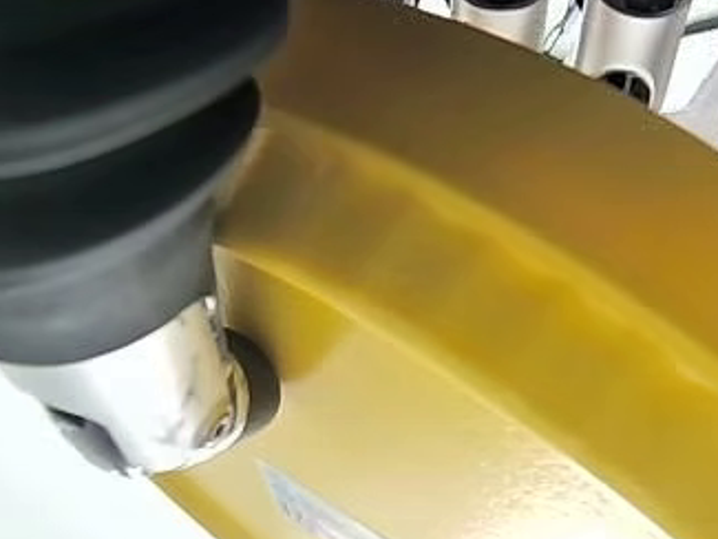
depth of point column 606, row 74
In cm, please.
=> Roughly 13.5cm from the viewpoint.
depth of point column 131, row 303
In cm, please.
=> Roughly 7.1cm from the viewpoint.
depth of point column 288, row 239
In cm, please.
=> Roughly 9.4cm from the viewpoint.
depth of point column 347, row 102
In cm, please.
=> Roughly 9.6cm from the viewpoint.
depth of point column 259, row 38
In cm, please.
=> Roughly 6.2cm from the viewpoint.
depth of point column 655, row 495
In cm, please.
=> Roughly 8.0cm from the viewpoint.
